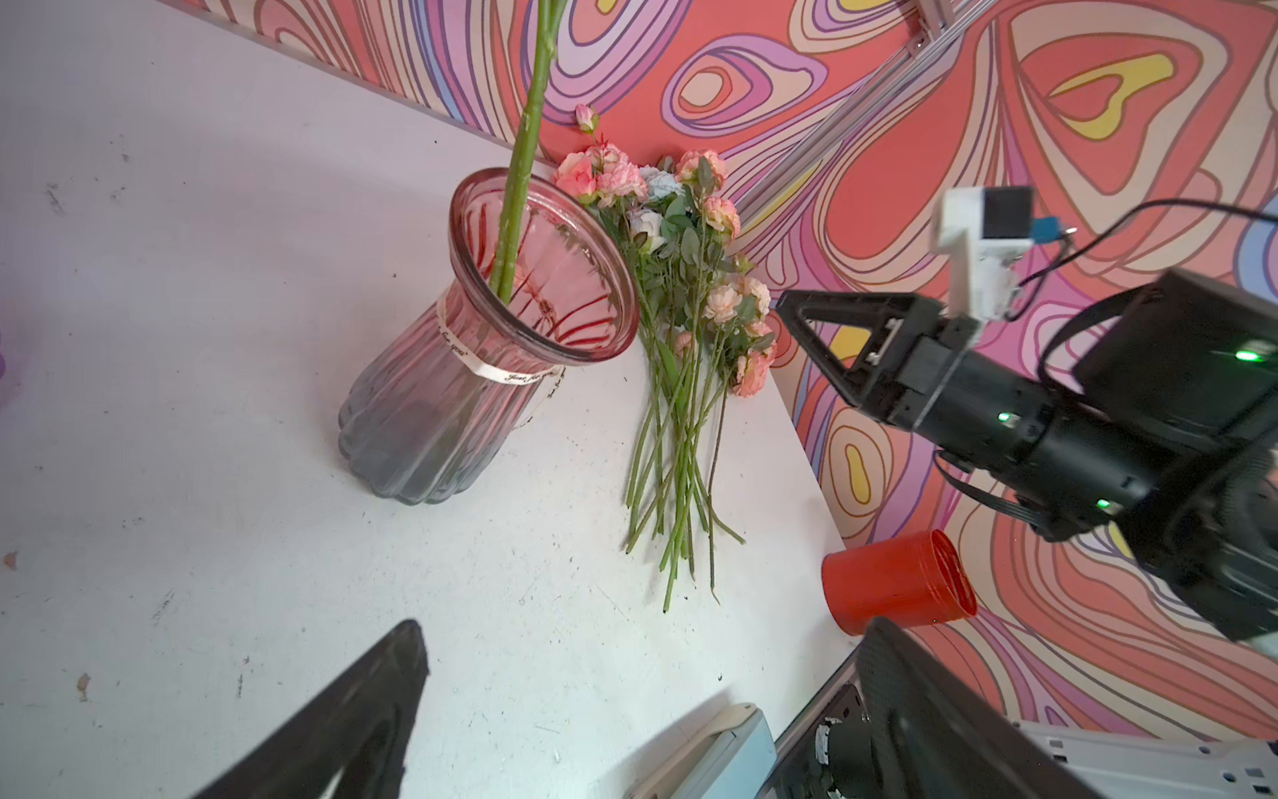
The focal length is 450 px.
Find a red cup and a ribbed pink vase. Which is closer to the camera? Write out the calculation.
Red cup: pixel (898, 578), depth ≈ 56.3 cm
Ribbed pink vase: pixel (428, 420), depth ≈ 25.2 cm
Depths: 25.2 < 56.3
Closer to the camera: ribbed pink vase
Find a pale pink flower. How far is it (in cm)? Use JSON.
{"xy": [574, 176], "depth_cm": 57.4}
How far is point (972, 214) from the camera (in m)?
0.261
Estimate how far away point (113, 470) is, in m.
0.236
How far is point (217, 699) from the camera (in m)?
0.227
